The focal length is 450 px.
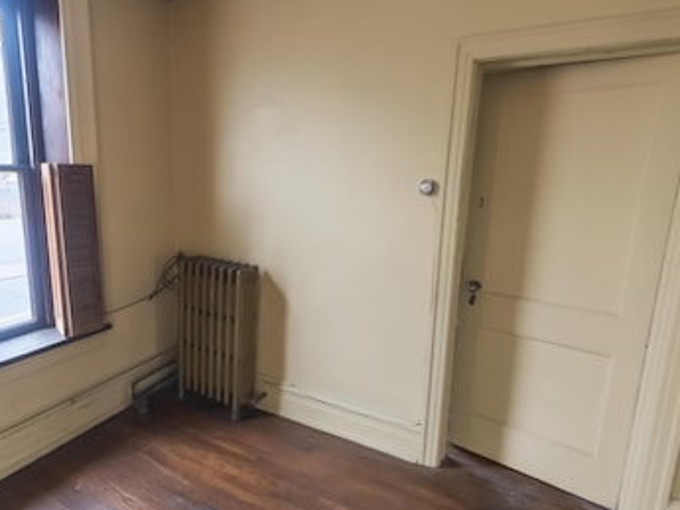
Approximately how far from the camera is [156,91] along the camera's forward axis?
8.50ft

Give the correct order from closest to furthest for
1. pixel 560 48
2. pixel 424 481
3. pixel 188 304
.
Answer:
1. pixel 560 48
2. pixel 424 481
3. pixel 188 304

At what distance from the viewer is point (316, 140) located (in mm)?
2380

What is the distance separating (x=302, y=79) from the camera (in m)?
2.36

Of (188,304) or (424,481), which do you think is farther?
(188,304)

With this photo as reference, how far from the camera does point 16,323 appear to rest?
2.08m

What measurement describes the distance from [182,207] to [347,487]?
6.17 ft

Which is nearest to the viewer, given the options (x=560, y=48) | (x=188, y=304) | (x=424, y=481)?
(x=560, y=48)

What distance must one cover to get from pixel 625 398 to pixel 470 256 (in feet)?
2.83

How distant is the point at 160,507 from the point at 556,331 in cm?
196

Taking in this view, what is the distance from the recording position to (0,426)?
1.91 metres

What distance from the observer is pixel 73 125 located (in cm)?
208

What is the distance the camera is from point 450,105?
82.5 inches

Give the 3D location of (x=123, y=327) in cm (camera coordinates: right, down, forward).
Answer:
(-132, 44, 254)

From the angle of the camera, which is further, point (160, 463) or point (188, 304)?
point (188, 304)

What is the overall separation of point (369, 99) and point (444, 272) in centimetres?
91

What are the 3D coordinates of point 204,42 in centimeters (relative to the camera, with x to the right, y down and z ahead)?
(-82, -125, 256)

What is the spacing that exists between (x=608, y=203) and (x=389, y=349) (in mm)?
1159

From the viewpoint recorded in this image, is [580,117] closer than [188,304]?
Yes

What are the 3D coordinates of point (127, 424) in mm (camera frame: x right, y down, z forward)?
(-1267, 997, 2479)

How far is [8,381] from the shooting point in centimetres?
191

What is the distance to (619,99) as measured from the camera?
2.00 metres

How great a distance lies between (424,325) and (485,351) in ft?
1.16
